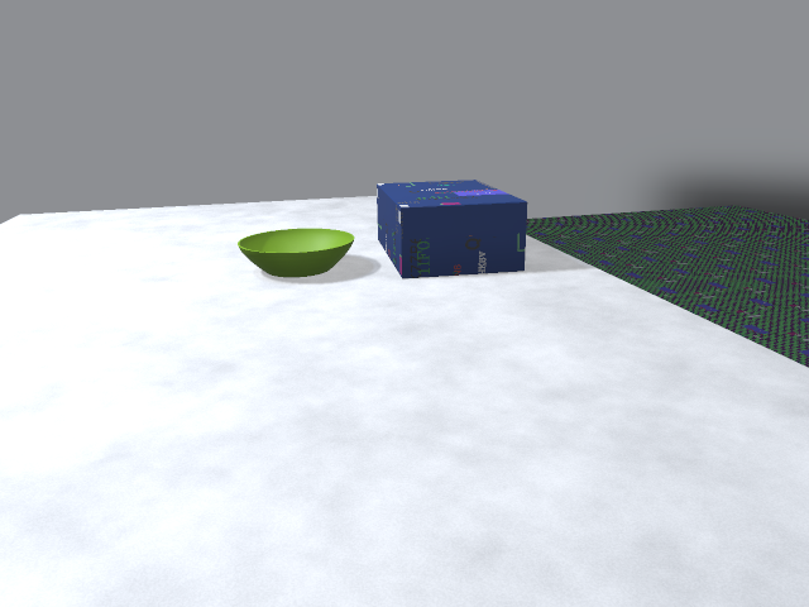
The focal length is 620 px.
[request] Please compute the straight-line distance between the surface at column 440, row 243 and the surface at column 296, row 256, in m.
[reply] 0.126 m
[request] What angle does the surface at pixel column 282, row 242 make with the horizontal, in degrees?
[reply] 52°
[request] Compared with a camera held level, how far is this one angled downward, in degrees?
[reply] 18°
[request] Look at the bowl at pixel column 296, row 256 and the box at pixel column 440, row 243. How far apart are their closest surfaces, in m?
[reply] 0.036 m
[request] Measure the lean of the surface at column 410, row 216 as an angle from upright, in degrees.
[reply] 0°
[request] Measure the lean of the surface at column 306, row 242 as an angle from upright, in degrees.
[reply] 39°
